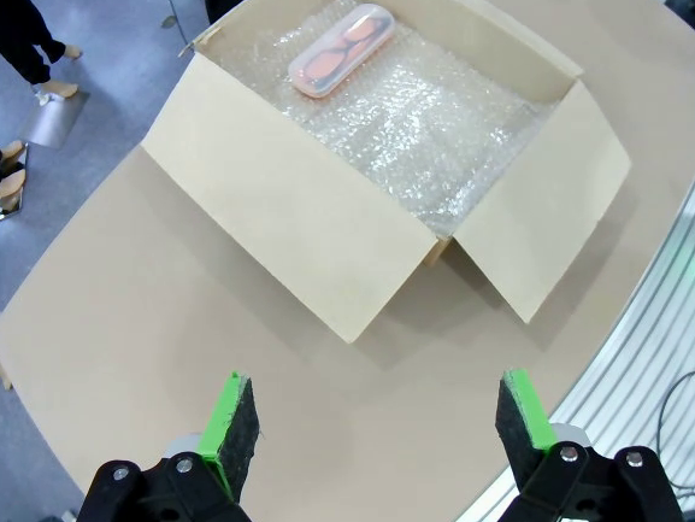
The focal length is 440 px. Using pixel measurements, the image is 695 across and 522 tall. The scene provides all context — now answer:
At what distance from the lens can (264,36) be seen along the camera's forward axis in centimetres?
51.5

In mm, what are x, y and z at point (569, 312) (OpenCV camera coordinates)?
(249, 58, 445)

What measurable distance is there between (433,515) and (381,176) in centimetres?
37.7

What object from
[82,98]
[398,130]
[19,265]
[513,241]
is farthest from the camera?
[82,98]

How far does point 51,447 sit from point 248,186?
0.43m

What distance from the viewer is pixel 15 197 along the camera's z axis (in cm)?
162.4

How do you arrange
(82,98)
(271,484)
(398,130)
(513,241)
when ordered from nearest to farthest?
(513,241) < (271,484) < (398,130) < (82,98)

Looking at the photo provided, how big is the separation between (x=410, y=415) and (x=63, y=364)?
430 millimetres

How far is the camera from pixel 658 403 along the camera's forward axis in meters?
0.54

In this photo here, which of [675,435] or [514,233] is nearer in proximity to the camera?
[514,233]

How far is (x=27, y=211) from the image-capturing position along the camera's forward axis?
1.65 m

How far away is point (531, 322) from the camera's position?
1.462 feet

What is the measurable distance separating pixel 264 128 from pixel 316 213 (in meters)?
0.10

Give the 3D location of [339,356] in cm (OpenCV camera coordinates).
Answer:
(-0.9, 10.0, 45.0)

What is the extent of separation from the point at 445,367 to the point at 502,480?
20.3 cm

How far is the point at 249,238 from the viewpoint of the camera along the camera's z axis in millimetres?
424

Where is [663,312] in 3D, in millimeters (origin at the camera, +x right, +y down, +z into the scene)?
(510, 84, 573)

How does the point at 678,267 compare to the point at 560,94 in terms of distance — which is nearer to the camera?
the point at 560,94

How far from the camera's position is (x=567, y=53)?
52.8 cm

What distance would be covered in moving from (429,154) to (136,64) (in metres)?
1.90

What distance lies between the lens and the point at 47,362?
465 mm

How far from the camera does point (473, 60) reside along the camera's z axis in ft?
1.66
